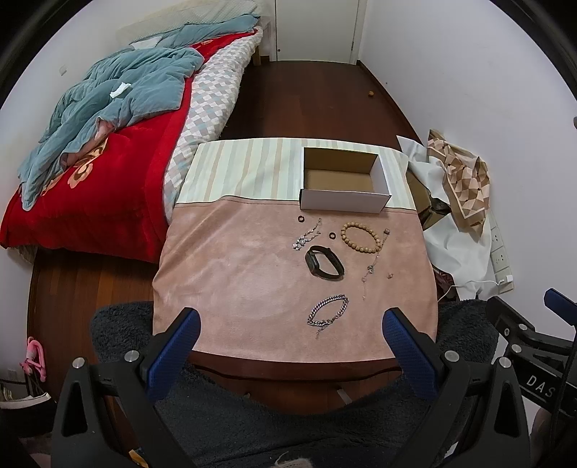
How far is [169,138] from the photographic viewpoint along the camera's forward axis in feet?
1.629

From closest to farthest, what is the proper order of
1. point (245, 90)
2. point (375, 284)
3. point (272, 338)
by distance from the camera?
point (272, 338) → point (375, 284) → point (245, 90)

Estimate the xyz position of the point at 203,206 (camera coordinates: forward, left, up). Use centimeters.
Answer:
(46.6, 19.5, 8.6)

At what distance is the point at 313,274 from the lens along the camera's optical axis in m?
0.409

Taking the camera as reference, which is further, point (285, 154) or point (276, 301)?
point (285, 154)

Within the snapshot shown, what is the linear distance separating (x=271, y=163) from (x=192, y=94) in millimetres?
492

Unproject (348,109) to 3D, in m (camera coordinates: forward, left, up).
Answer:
(1.344, -0.421, 0.975)

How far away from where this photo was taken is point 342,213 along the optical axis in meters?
0.463

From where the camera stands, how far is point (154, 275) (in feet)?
2.799

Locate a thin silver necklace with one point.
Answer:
[370, 270]

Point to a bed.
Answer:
[108,126]

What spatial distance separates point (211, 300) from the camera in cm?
38.4

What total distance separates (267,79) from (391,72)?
1.055m

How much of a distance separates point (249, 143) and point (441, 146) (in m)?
0.910

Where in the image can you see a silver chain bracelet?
[328, 312]

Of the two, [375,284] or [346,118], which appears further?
[346,118]

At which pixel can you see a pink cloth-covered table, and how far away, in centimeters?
(234, 288), 39.6 centimeters

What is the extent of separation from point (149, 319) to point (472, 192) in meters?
1.126

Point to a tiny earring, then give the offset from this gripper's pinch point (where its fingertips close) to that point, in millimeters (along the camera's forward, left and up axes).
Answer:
(390, 275), offset (274, -198, -28)

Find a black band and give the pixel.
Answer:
[324,262]

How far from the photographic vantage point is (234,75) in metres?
0.774

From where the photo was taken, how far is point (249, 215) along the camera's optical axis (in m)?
0.457

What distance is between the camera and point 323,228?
0.448m
